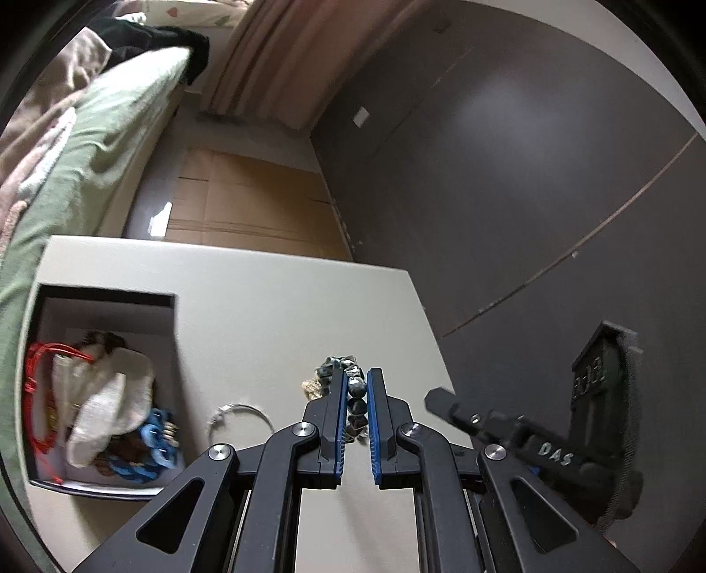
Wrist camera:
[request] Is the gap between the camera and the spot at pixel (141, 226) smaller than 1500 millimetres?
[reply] Yes.
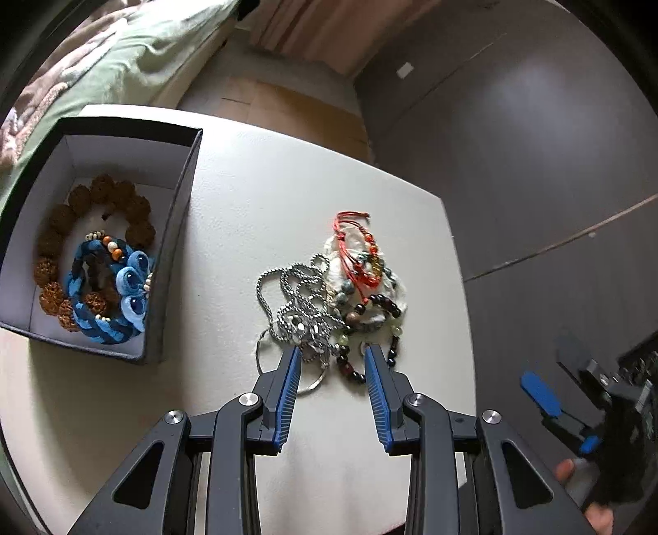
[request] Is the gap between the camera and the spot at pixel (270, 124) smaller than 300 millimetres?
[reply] No.
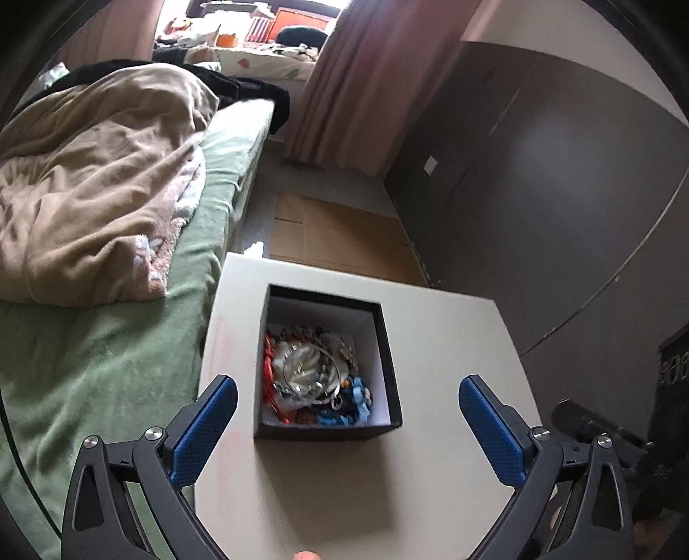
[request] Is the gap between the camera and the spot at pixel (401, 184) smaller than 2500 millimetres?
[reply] Yes.
